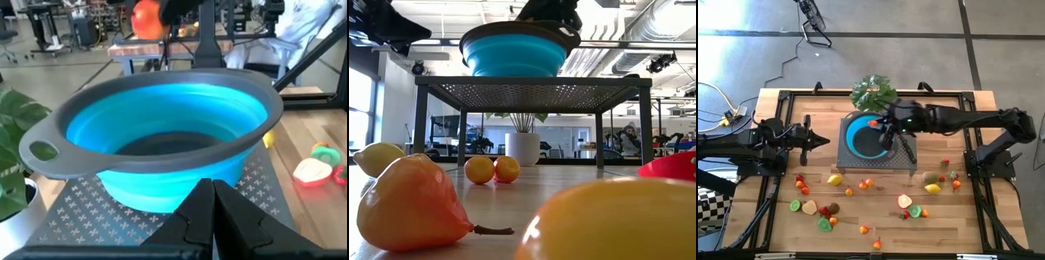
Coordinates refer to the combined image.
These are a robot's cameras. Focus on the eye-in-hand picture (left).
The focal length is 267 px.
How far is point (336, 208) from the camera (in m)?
0.434
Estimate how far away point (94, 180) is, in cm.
29.5
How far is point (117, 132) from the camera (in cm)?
30.8
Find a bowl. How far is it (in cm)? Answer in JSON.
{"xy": [168, 123], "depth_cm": 33.4}
